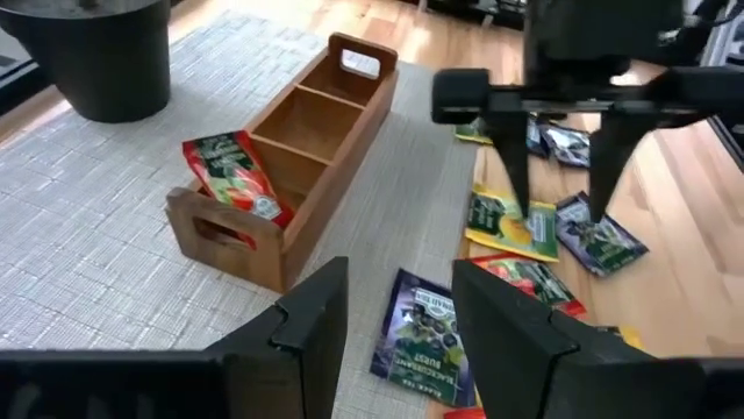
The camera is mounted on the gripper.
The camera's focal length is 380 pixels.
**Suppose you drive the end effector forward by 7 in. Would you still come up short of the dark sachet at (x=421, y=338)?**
No

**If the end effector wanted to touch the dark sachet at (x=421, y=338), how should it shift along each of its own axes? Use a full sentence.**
Measured from the fingertips in the gripper's frame, the dark sachet at (x=421, y=338) lies 20 mm right, 104 mm down and 105 mm forward.

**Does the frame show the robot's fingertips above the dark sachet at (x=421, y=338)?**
Yes.

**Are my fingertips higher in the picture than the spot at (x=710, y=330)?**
Yes.

